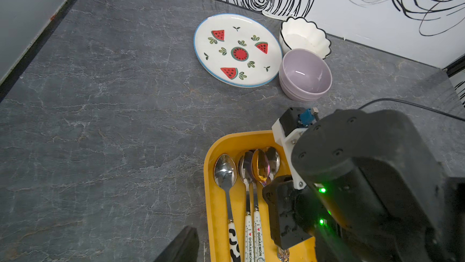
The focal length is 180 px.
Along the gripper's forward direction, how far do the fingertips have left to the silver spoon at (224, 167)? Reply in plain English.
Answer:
Around 6.9 inches forward.
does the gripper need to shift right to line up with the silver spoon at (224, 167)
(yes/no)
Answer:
no
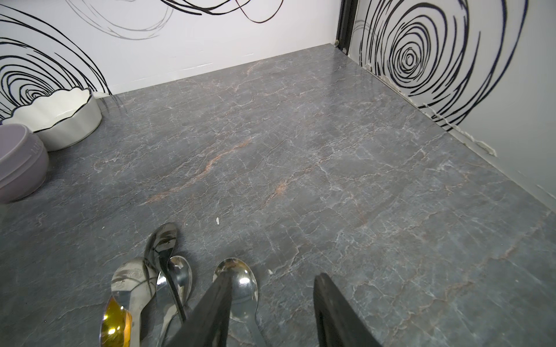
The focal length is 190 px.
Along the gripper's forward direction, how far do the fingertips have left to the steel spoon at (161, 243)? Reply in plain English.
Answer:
Around 3.7 inches forward.
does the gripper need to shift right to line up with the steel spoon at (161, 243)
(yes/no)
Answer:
no
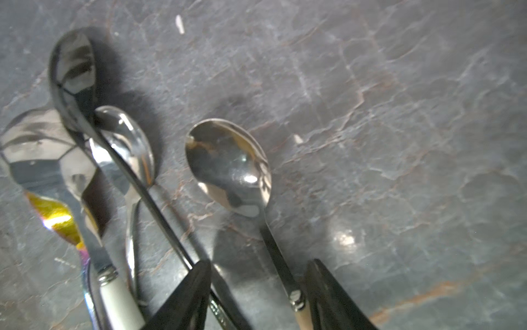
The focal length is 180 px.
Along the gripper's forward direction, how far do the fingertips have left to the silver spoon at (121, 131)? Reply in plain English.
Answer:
Around 1.1 inches forward.
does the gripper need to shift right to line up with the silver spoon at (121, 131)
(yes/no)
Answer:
no
